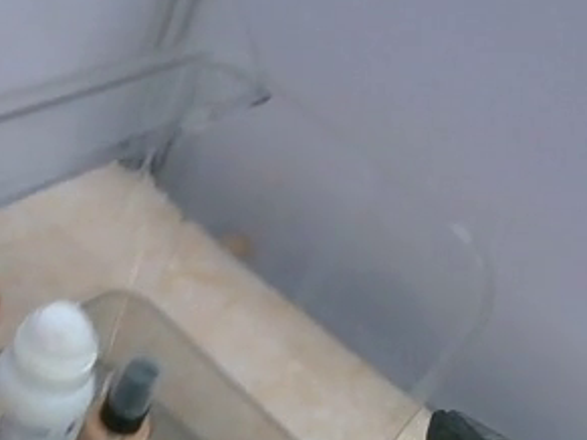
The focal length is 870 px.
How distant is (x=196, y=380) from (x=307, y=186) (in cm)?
40.0

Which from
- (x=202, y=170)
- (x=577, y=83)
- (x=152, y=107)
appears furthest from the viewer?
(x=202, y=170)

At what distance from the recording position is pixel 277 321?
0.813 m

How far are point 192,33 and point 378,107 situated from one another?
211 mm

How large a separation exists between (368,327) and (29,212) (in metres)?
0.343

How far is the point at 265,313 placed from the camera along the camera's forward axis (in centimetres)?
81.6

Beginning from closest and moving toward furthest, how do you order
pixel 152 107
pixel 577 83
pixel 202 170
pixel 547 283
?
pixel 152 107
pixel 577 83
pixel 547 283
pixel 202 170

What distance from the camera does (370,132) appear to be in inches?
32.35

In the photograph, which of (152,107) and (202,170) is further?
(202,170)

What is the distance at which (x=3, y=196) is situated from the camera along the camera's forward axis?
318 millimetres

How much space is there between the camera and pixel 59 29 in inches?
30.34

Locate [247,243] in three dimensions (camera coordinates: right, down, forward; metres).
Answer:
(-0.052, 0.026, 0.927)

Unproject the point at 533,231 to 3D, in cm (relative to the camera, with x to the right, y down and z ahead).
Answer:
(19.8, 1.2, 77.2)

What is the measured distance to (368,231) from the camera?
2.801ft

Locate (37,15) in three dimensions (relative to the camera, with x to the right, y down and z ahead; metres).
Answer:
(-0.218, -0.173, 0.737)

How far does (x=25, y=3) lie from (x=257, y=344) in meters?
0.350

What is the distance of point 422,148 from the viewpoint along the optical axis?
0.800 m

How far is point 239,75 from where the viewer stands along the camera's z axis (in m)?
0.435

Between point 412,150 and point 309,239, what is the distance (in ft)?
0.478

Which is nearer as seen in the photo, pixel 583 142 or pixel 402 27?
pixel 583 142

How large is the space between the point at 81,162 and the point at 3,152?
39mm

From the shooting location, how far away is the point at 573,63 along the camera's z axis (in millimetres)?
717
